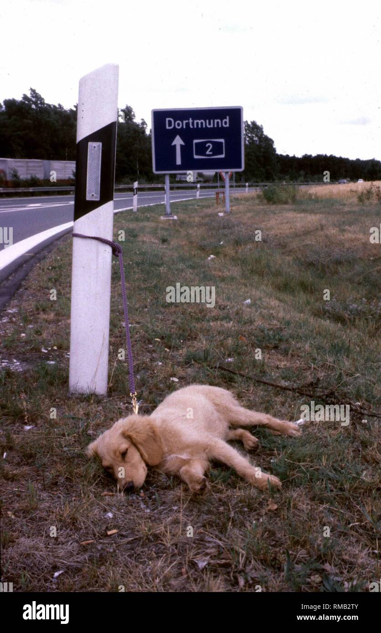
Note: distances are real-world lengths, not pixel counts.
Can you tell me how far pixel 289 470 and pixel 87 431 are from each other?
1156 mm

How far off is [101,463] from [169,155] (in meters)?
7.32

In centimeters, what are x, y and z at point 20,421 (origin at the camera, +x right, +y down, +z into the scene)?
(-100, 62, 330)

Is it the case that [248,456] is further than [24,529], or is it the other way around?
[248,456]

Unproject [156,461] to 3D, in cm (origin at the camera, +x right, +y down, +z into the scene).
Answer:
(-17, 72, 279)

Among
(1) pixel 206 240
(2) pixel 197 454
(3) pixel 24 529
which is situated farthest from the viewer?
(1) pixel 206 240

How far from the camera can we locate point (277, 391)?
389cm

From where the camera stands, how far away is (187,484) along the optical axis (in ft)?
8.77

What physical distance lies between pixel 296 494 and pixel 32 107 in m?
50.0

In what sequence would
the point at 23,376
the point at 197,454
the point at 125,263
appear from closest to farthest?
the point at 197,454 → the point at 23,376 → the point at 125,263

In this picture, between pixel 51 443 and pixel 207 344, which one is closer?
pixel 51 443

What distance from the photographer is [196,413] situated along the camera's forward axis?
315cm

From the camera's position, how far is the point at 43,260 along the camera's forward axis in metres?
8.74

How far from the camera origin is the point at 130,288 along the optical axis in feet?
22.6

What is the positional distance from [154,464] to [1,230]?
10809 mm

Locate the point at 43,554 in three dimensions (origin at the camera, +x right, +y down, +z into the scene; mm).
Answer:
(-573, 931, 2191)

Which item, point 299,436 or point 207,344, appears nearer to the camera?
point 299,436

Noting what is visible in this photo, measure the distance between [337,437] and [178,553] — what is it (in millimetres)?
1334

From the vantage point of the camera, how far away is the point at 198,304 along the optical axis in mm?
6188

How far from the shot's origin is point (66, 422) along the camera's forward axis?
3.28m

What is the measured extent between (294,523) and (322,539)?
136mm

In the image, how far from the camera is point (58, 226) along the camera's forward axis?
47.0ft

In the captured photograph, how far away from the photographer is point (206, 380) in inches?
161
